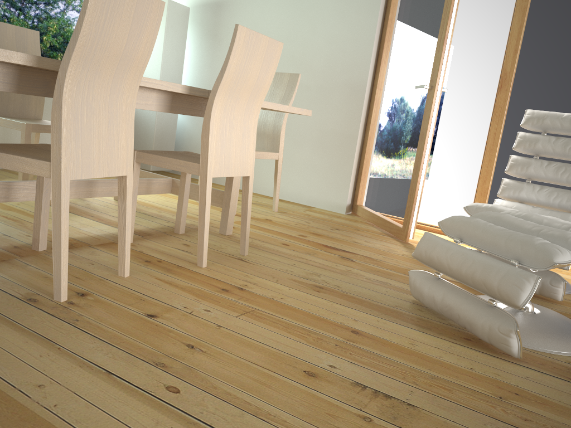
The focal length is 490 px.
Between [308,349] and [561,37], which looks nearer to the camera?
[308,349]

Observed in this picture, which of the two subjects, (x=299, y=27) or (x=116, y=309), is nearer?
(x=116, y=309)

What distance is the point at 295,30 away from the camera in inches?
162

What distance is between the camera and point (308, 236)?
3.03 meters

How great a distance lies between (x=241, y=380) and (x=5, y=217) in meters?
1.77

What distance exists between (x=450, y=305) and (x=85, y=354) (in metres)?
1.26

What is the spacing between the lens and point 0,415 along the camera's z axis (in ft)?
3.29

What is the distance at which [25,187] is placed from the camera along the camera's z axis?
87.7 inches

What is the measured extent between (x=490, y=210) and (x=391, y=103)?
1320 mm

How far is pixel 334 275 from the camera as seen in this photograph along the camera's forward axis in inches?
90.7

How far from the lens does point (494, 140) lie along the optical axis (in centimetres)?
352

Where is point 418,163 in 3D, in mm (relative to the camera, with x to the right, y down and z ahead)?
(848, -227, 3151)

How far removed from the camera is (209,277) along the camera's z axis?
2.01 meters

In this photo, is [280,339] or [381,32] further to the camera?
[381,32]

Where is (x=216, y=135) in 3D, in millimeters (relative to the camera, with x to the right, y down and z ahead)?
(-292, -269, 2096)

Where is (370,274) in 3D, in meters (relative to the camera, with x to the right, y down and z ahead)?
(0.41, 0.37, 2.40)

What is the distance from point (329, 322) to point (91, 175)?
37.5 inches

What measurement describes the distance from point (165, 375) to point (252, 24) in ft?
12.0

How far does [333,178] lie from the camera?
13.2ft

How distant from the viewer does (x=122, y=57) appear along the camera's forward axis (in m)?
1.65

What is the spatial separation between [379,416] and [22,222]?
1980 mm

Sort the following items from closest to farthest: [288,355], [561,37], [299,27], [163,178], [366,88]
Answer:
[288,355] < [163,178] < [561,37] < [366,88] < [299,27]

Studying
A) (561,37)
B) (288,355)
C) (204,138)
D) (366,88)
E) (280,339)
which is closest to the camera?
(288,355)
